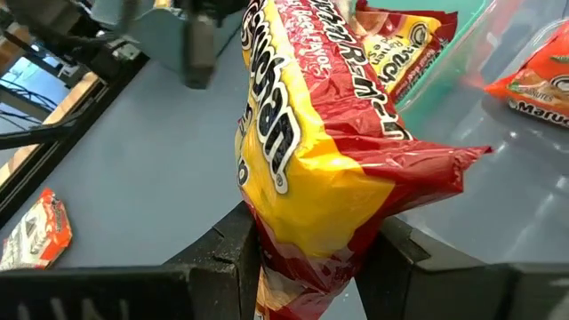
1. Is distance camera to the surface at [376, 219] smaller than 50 mm?
No.
2. What is the depth value of the surface at [249, 228] (mm)?
76
3. Tell which is farther away: the surface at [493, 190] or the surface at [420, 42].
surface at [420, 42]
4. What's the length of the vector from the surface at [156, 138] to the surface at [249, 228] (mm)?
397
5. I need to know: is the surface at [278, 43] nearer the camera than the surface at [395, 265] is?
No.
6. Camera-to-surface at [156, 138] range (mm)?
426
